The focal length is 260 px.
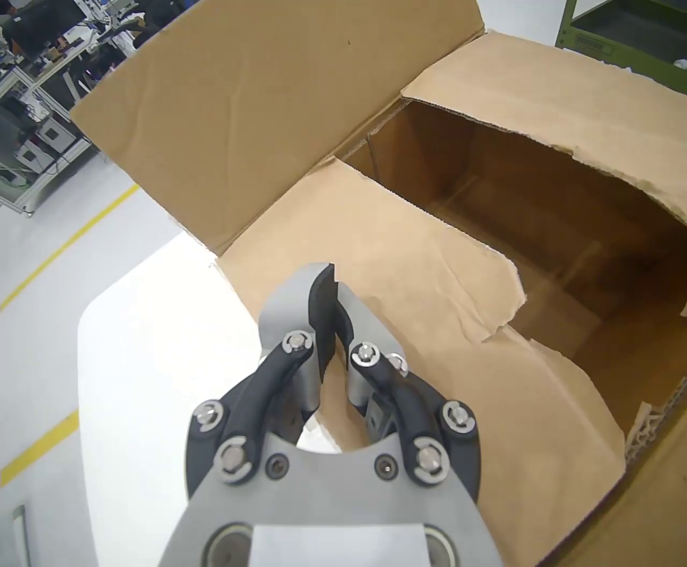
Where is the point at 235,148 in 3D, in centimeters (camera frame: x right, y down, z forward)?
(-6.9, -9.6, 17.6)

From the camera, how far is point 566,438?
0.297ft

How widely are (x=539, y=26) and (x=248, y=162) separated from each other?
2.318 meters

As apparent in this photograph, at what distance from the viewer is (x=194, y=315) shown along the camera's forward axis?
391mm

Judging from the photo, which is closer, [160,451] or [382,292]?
[382,292]

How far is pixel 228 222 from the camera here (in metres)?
0.191

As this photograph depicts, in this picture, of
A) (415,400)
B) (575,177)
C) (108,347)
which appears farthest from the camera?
(108,347)

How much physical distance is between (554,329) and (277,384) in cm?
29.1

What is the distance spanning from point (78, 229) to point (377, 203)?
103.80 inches

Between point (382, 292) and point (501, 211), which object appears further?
point (501, 211)

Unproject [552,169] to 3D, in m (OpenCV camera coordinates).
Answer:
(0.220, -0.118, 0.245)

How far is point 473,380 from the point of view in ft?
0.337

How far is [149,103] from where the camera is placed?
149mm

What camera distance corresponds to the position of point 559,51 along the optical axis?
174 mm

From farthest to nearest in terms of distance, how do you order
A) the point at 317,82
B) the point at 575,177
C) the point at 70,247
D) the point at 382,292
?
the point at 70,247, the point at 575,177, the point at 317,82, the point at 382,292

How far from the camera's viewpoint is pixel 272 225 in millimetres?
188

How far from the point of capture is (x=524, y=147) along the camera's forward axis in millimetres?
252

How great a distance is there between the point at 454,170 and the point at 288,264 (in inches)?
10.85

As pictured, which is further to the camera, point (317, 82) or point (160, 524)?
point (160, 524)

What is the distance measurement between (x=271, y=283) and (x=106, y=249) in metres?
2.076

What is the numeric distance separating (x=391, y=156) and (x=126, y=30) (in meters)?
3.016

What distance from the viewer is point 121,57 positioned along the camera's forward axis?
249.7 cm

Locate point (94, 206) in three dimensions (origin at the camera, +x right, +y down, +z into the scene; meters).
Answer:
(-1.873, -0.616, 1.889)
